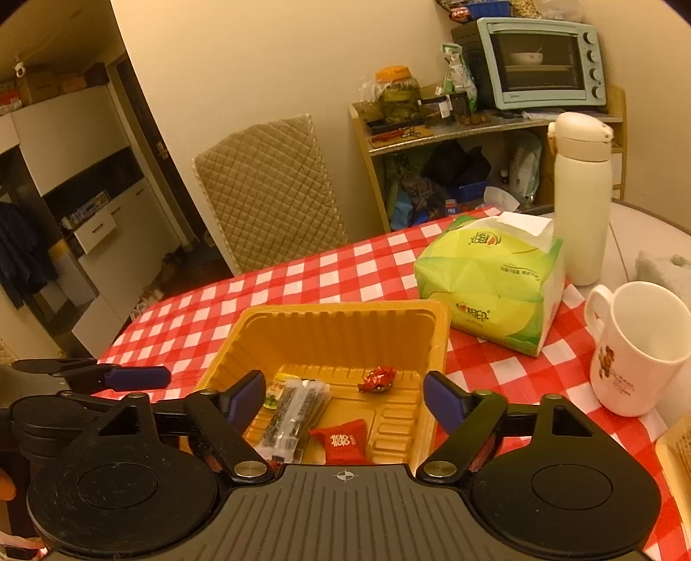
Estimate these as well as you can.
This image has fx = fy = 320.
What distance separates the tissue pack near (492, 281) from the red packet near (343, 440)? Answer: 0.179 m
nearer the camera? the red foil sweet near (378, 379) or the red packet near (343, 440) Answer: The red packet
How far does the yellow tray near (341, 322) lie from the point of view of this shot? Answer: 0.303 m
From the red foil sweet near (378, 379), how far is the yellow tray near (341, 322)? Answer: 0.064 m
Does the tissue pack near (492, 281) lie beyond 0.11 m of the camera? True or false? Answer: True
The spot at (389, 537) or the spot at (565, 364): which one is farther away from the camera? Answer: The spot at (565, 364)
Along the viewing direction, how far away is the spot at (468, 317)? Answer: 0.282 m
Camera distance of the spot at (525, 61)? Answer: 0.660 m
